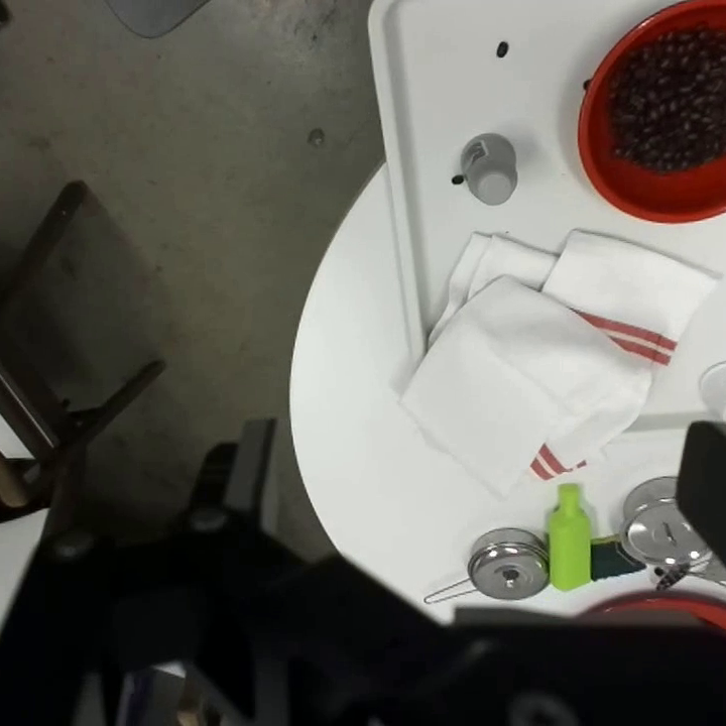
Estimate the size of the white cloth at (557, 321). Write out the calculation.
Actual size ≈ 25.6 cm
Opposite edges: (470, 470), (607, 237)
Apparent size = sqrt((607 - 470)^2 + (470 - 237)^2) = 270 px
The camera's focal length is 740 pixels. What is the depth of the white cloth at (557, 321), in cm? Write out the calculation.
Depth = focal length * actual size / apparent size = 740 * 25.6 / 270 = 70.2 cm
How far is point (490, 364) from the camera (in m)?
0.673
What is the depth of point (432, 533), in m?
0.880
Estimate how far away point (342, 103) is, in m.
1.355
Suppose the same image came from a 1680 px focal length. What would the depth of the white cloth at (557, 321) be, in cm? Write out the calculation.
Depth = focal length * actual size / apparent size = 1680 * 25.6 / 270 = 159.3 cm
